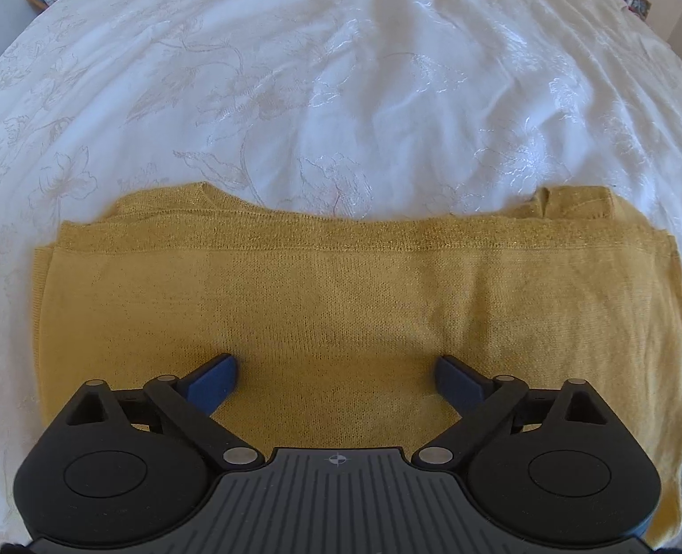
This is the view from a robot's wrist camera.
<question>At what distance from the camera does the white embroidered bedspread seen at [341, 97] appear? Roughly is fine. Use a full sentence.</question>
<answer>The white embroidered bedspread seen at [341, 97] is at a depth of 182 mm.</answer>
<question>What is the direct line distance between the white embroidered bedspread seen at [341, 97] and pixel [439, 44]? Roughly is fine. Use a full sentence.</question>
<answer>The white embroidered bedspread seen at [341, 97] and pixel [439, 44] sit about 110 mm from each other.</answer>
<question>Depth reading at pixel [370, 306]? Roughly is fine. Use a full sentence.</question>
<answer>The z-distance from the camera to pixel [370, 306] is 137 mm.</answer>
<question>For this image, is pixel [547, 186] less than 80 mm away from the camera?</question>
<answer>no</answer>
